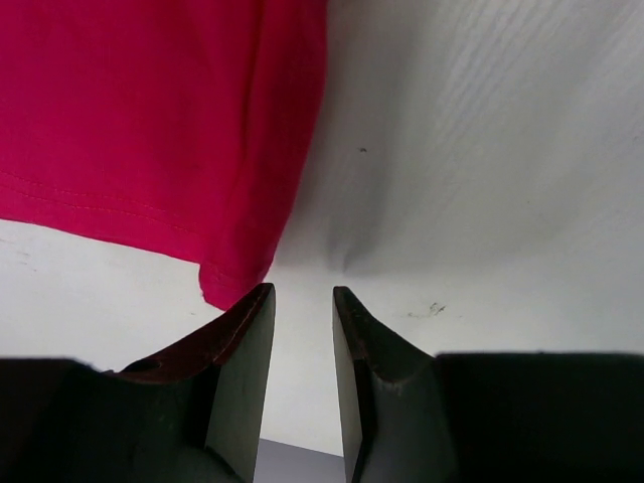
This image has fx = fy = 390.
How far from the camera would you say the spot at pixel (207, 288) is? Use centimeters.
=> About 14.8 cm from the camera.
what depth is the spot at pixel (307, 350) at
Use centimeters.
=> The depth is 21.6 cm.
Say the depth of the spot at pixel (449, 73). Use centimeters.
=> It's roughly 9.2 cm from the lens.
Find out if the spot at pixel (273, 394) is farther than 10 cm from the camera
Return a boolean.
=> True
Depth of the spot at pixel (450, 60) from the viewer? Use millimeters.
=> The spot at pixel (450, 60) sits about 89 mm away.
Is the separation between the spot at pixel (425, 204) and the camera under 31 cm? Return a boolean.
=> True
